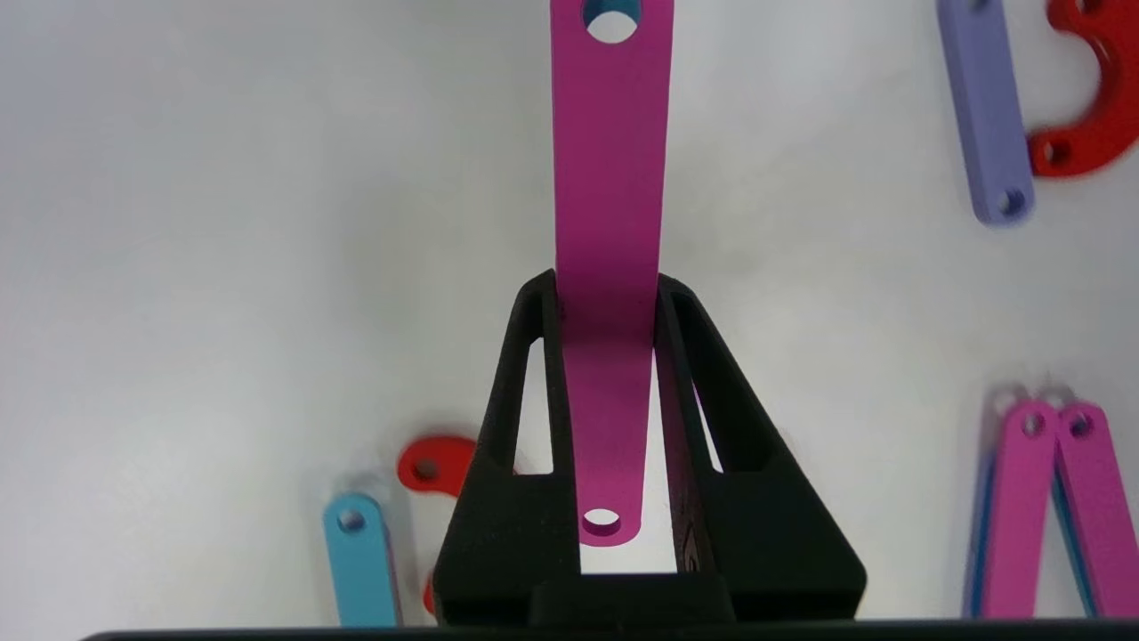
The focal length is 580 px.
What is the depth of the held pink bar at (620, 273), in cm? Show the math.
True span ≈ 2.1 cm
Edge pixels: (556, 273), (658, 273)
Span in pixels = 658 - 556 = 102 px
Distance from the camera = focal length · true span / span in pixels = 580 · 2.1 / 102 = 11.9 cm
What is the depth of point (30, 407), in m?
0.20
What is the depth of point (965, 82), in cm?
19.7
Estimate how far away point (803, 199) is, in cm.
20.5
